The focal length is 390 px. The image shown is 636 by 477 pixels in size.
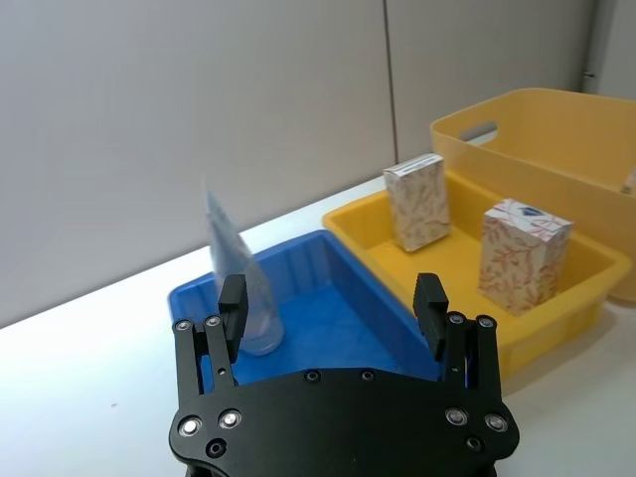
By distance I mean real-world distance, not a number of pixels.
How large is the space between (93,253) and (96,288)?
0.05 m

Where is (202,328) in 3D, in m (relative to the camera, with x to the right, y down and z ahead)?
(-0.043, 0.033, 0.147)

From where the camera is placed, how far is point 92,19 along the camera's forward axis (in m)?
0.35

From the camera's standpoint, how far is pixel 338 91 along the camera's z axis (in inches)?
20.30

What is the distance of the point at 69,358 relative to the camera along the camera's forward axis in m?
0.39

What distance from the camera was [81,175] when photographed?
16.02 inches

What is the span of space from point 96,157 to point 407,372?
1.216ft

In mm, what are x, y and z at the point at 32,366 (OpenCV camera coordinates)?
(-280, 125, 381)

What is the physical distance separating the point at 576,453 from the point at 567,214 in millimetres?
193

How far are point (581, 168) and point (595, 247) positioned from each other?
0.816ft

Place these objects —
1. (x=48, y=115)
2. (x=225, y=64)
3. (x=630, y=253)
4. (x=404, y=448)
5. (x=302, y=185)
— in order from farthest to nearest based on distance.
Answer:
(x=302, y=185) → (x=225, y=64) → (x=48, y=115) → (x=630, y=253) → (x=404, y=448)

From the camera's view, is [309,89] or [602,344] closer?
[602,344]

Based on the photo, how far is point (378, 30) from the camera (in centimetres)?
50.1

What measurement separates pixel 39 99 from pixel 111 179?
0.320ft

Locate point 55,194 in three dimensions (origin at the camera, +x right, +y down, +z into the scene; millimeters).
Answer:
(-272, -47, 403)

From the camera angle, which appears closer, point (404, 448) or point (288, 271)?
point (404, 448)

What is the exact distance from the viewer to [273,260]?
0.39 metres

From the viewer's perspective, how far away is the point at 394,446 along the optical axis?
0.10 meters

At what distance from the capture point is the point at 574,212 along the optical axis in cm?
33.7

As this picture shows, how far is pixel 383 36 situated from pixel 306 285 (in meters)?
0.34

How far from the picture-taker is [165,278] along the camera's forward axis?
474 mm

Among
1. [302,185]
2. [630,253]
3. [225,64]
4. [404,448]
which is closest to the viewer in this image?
[404,448]

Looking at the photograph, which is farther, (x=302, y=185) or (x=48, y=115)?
(x=302, y=185)
